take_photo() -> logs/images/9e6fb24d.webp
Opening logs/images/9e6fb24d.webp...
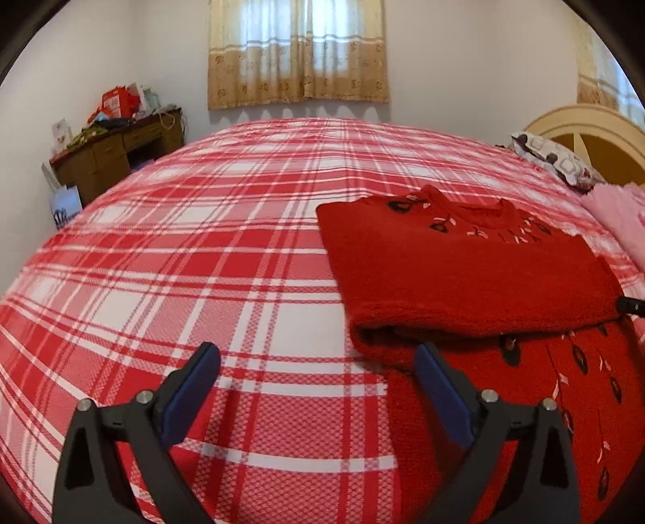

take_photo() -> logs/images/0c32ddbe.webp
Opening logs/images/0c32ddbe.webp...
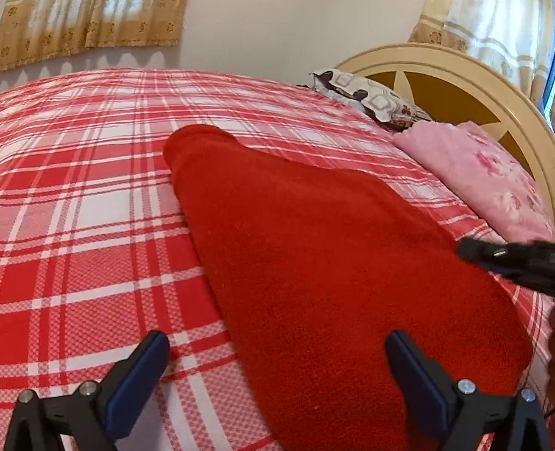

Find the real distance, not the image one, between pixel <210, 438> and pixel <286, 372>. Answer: 49 mm.
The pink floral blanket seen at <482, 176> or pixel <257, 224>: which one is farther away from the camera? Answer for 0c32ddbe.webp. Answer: The pink floral blanket seen at <482, 176>.
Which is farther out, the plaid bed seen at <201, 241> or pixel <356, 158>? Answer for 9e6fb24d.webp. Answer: Pixel <356, 158>.
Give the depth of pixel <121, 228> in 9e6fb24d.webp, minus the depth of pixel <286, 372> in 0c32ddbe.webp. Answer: 172 mm.
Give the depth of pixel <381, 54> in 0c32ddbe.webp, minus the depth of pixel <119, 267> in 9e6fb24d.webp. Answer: 975 mm.
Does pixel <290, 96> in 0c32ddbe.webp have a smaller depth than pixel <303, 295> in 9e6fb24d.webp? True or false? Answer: False.
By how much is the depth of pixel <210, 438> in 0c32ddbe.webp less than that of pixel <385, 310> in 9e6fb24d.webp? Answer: 43 mm.
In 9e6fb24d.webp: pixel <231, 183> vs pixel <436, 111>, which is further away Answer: Pixel <436, 111>.
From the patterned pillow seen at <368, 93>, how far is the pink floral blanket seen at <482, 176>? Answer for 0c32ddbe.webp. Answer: 614 mm.
